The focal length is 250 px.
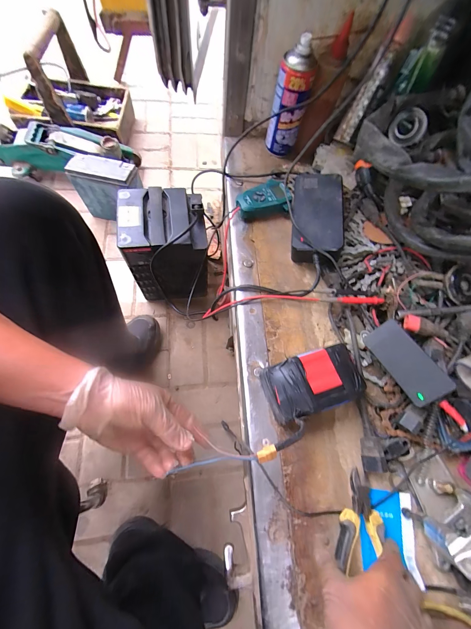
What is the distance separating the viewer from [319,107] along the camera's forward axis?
48.3 centimetres

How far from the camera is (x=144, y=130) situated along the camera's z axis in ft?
3.164

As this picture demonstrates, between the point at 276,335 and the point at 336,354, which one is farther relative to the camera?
the point at 276,335

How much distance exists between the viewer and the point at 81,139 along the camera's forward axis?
79.0 cm

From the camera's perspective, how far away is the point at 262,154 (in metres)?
0.562

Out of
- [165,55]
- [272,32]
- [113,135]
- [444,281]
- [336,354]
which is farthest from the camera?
[113,135]

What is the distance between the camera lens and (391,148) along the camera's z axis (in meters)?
0.385

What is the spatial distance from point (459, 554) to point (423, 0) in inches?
32.60

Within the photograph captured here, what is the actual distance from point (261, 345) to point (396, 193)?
35.1 centimetres

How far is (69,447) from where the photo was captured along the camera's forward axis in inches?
23.09

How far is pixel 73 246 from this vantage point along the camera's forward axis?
0.306 metres

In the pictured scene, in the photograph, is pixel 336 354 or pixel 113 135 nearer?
pixel 336 354

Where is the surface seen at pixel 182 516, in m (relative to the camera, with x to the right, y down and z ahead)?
(-0.118, 0.453, 0.567)

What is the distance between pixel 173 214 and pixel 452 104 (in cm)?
54.9

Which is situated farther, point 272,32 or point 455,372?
point 272,32

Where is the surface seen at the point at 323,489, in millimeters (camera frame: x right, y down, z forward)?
(117, 234, 337)

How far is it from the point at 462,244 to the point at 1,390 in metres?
0.576

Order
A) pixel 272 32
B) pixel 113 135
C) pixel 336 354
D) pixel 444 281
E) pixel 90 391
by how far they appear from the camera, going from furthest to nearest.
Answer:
pixel 113 135
pixel 272 32
pixel 444 281
pixel 336 354
pixel 90 391

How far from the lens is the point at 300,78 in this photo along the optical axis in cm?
44.6

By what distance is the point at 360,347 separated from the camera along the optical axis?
1.354 ft

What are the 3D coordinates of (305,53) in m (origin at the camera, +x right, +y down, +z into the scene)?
(0.120, -0.449, 0.434)

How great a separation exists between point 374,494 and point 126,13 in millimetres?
1047

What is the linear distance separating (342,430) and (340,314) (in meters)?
0.186
